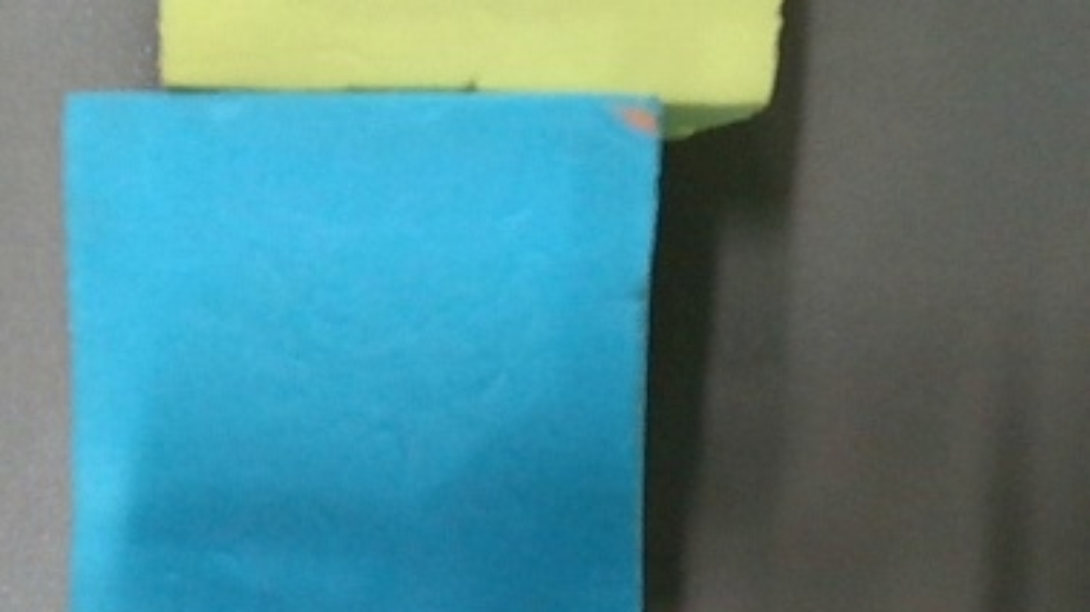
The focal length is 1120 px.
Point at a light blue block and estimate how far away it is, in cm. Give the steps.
Location: (358, 306)
Edges: (74, 374), (643, 396)
Apparent span = √((643 - 74)² + (396 - 374)²) = 569 px
Physical span ≈ 5.8 cm
Distance from the camera = focal length · physical span / apparent span = 1120 · 5.8 / 569 = 11.4 cm
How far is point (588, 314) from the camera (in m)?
0.107
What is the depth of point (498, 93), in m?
0.110
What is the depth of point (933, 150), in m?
0.166
